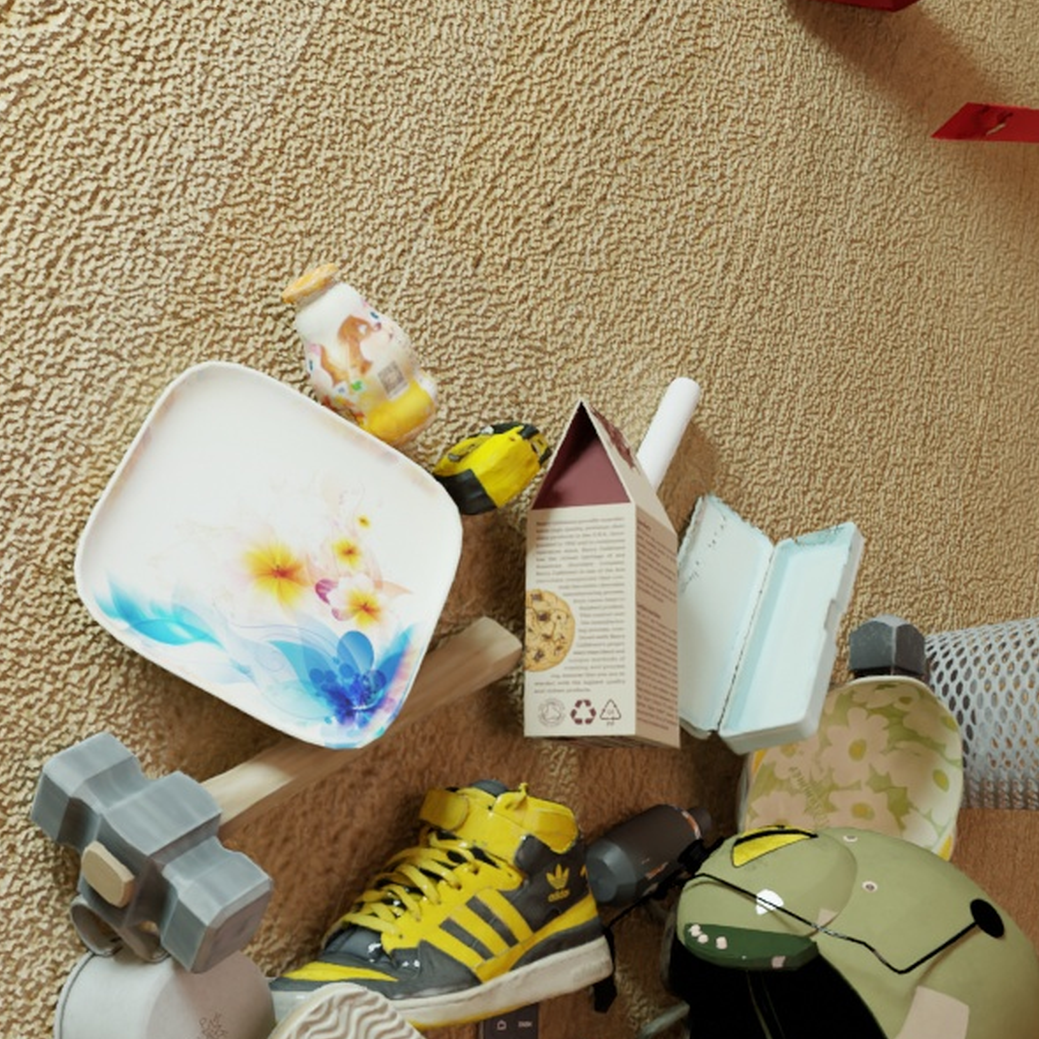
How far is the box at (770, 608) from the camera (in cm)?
109.9
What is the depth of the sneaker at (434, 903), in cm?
87.7
